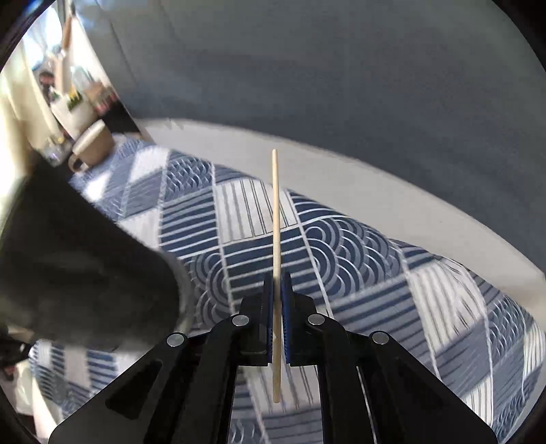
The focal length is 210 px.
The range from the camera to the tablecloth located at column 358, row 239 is 17 centimetres.
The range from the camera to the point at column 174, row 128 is 34 centimetres.
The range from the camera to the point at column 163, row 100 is 29 centimetres.
